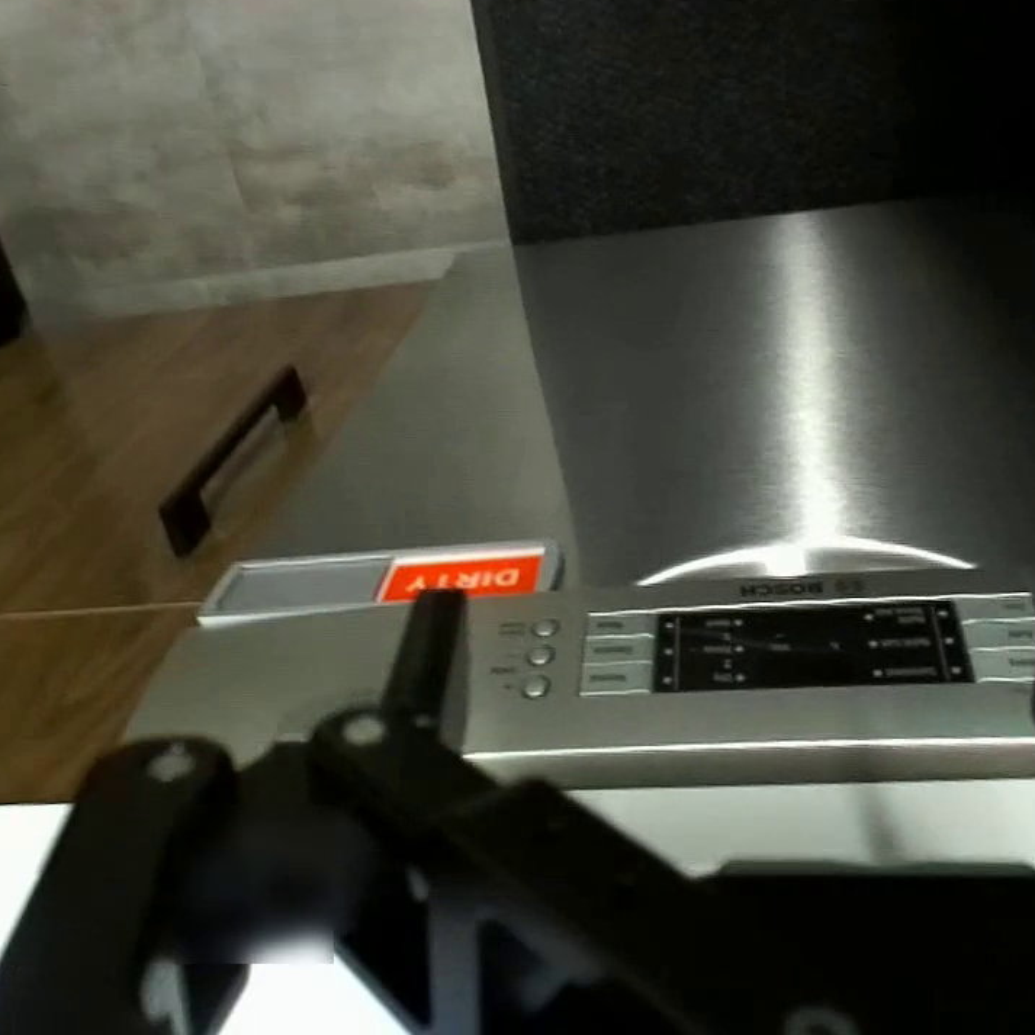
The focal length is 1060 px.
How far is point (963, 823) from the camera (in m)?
0.36
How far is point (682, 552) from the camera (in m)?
0.52
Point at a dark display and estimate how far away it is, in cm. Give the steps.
Location: (851, 645)
Edge pixels: (657, 650), (961, 641)
Apparent span = sqrt((961 - 657)^2 + (650 - 641)^2) = 304 px
Actual span: about 11.9 cm
Depth = focal length * actual span / apparent span = 1060 * 11.9 / 304 = 41.5 cm
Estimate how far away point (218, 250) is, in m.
1.21
